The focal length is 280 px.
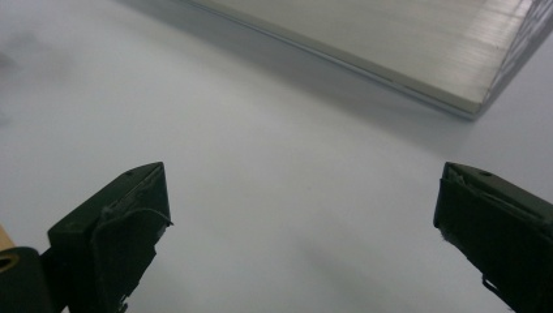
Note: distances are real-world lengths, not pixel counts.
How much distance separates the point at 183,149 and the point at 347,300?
0.144 m

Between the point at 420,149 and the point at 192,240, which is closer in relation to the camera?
the point at 192,240

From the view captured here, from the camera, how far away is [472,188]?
7.7cm

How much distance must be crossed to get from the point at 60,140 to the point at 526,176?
1.082 feet

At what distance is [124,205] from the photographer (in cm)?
6.9

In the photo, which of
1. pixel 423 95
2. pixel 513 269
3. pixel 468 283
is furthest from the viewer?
pixel 423 95

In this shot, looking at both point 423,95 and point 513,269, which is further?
point 423,95

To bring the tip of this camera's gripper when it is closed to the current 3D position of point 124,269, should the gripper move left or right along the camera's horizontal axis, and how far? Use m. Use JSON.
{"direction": "left", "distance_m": 0.045}

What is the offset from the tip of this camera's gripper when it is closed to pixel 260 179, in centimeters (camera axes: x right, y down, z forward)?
(-1.9, 0.9, 7.6)

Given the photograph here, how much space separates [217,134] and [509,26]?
0.839 feet

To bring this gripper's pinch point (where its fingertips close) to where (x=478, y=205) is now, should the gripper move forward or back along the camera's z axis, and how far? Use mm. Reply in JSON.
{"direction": "back", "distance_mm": 38}

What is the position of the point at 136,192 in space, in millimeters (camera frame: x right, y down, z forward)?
(-37, 10, 75)

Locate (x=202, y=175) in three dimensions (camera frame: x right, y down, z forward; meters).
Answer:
(-0.050, 0.013, 0.193)

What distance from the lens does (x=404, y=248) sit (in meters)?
0.159

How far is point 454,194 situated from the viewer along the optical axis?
0.267ft

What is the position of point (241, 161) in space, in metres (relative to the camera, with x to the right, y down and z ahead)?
(-0.024, 0.003, 0.197)

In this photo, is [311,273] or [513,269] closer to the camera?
[513,269]

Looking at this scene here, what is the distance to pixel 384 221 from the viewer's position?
0.553 ft

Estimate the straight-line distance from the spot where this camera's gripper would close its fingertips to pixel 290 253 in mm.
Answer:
69

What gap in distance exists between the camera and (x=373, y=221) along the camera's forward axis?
16.9 cm

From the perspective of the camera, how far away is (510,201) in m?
0.068

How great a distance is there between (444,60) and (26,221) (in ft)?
1.033

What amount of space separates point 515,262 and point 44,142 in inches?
11.14

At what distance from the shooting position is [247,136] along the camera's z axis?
0.682 ft

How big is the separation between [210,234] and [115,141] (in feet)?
0.358

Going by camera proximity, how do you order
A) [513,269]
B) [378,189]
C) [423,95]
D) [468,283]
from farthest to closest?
[423,95] → [378,189] → [468,283] → [513,269]

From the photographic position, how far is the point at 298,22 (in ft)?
0.829
